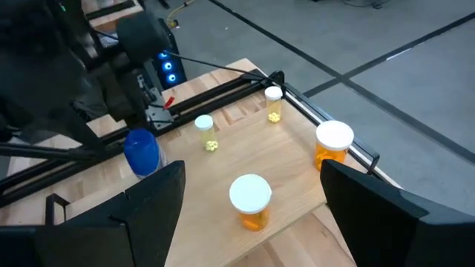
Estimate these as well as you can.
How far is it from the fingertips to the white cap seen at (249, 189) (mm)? 161
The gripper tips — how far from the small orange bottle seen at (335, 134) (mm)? 222
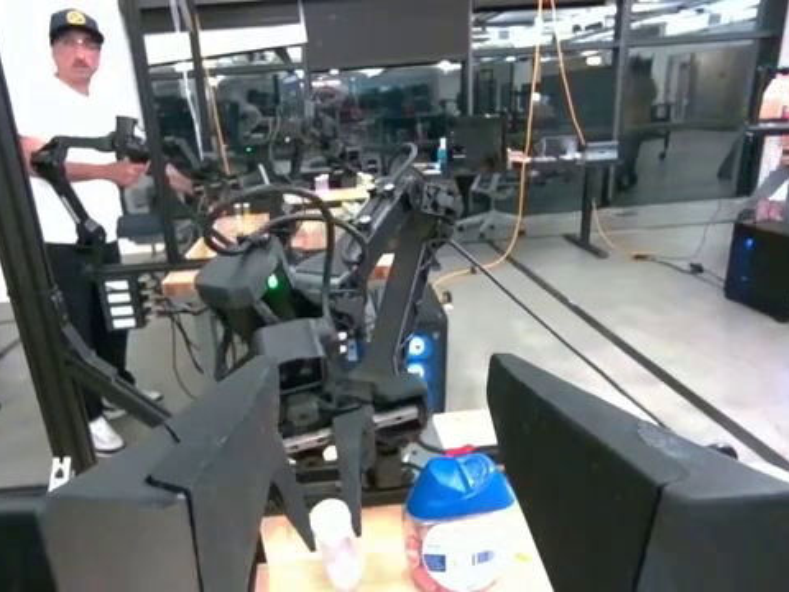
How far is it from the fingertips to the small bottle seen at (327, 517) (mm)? 253
